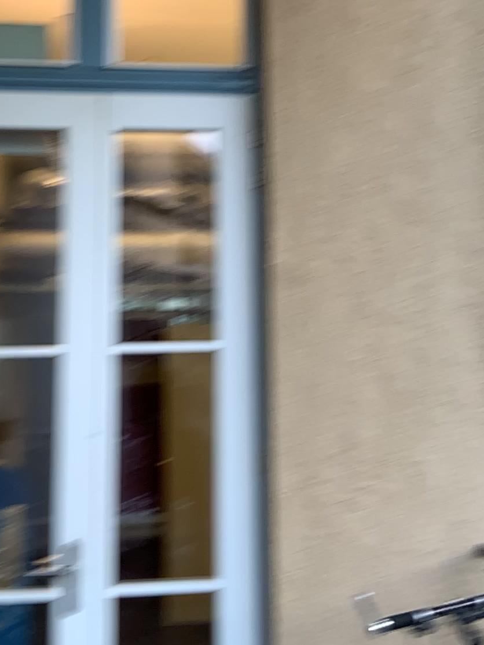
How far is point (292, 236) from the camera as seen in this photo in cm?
311

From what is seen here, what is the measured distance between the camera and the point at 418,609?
10.1ft

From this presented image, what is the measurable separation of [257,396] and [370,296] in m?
0.53

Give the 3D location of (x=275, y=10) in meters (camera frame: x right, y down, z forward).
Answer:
(0.11, -1.09, 3.15)

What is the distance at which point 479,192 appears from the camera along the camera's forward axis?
3110 mm

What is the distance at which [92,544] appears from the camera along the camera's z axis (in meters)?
3.17

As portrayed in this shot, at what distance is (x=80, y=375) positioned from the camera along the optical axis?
10.5 feet

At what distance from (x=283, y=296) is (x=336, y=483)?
0.63m

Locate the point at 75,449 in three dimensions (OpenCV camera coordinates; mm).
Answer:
(-555, 418, 3205)

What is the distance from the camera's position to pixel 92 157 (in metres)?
3.20

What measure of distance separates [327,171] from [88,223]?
2.75 feet

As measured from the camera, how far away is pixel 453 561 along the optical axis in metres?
3.08

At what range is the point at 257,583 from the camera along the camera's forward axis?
3.23 m

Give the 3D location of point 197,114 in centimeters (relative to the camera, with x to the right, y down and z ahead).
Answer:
(-16, -74, 324)

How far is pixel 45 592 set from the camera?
3.18 meters
